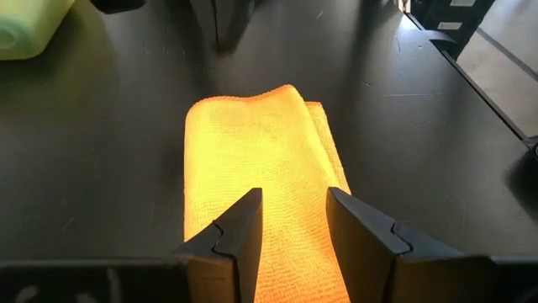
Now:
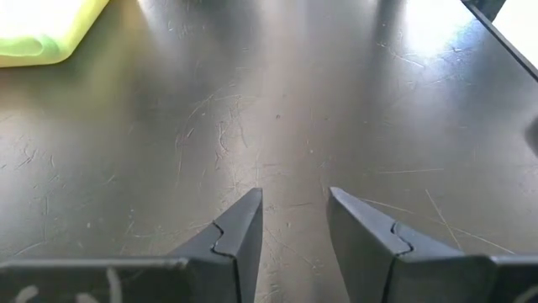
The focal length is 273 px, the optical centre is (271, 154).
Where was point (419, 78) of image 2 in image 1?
[403, 119]
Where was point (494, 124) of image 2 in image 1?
[477, 169]
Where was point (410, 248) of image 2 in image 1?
on the gripper
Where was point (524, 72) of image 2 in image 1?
[497, 118]
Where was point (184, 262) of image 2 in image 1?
on the gripper
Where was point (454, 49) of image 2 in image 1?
[433, 91]
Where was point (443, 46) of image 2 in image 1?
[423, 88]
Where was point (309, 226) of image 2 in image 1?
hidden
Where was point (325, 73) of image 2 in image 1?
hidden
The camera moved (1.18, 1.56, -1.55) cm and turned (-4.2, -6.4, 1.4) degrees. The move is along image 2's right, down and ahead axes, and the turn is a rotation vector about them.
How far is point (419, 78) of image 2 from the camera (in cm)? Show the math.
In image 1: (403, 119)
Lens distortion: small
Without the rotation = (403, 119) rotated by (4.2, 6.4, -1.4) degrees = (444, 92)
Parallax in x = 444 - 419 = 25 px
Pixels from centre = 444 - 271 = 173 px
Depth = (focal length × move right - pixels from centre × move ahead) / parallax = (273 × 1.18 - 173 × (-1.55)) / 25 = (322.14 - (-268.15)) / 25 = 590.29 / 25 = 23.6 cm
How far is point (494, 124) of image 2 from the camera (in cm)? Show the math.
In image 1: (477, 169)
Lens distortion: small
Without the rotation = (477, 169) rotated by (4.2, 6.4, -1.4) degrees = (529, 144)
Parallax in x = 529 - 494 = 35 px
Pixels from centre = 529 - 271 = 258 px
Depth = (focal length × move right - pixels from centre × move ahead) / parallax = (273 × 1.18 - 258 × (-1.55)) / 35 = (322.14 - (-399.9)) / 35 = 722.04 / 35 = 20.6 cm
